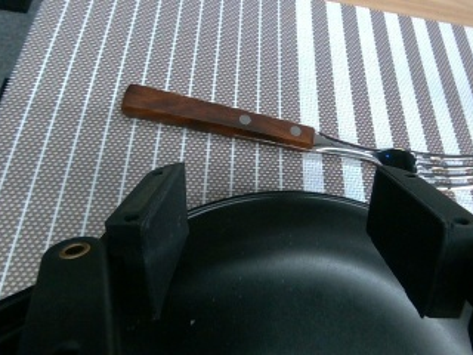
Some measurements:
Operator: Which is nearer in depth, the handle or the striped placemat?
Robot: the handle
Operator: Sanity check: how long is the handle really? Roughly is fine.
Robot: 10cm
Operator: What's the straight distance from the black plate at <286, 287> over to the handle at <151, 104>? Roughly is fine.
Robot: 11cm
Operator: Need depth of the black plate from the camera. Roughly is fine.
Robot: 12cm
